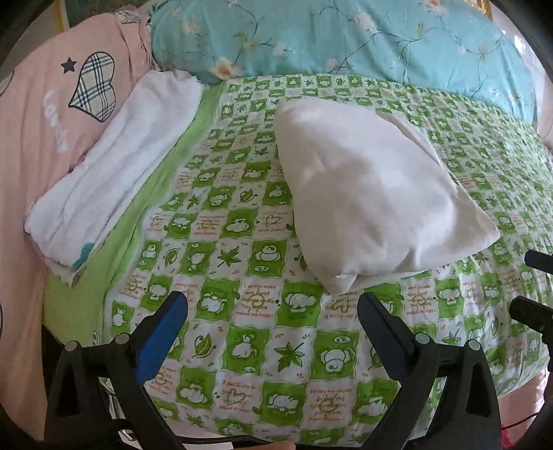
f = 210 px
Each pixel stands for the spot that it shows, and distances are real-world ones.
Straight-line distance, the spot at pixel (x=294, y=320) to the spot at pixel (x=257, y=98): 0.483 meters.
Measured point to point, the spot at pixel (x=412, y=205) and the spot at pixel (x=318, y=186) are 0.095 meters apart.
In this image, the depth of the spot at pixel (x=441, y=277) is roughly 0.172 meters.
